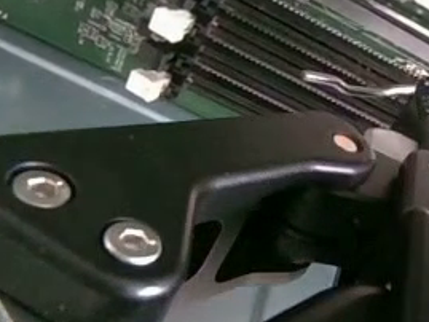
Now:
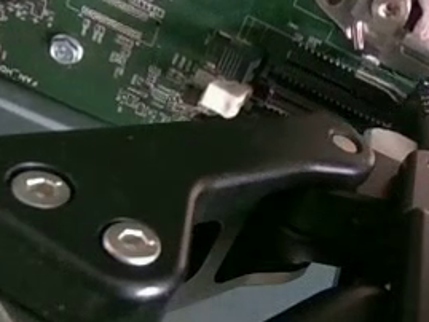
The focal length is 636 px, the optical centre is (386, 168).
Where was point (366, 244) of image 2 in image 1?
on the gripper
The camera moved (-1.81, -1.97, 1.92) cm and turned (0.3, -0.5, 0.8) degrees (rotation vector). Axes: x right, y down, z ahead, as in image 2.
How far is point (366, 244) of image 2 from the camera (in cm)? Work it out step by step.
Same point in image 1: it moves with the camera, so can't triangulate
Depth ≈ 11.2 cm
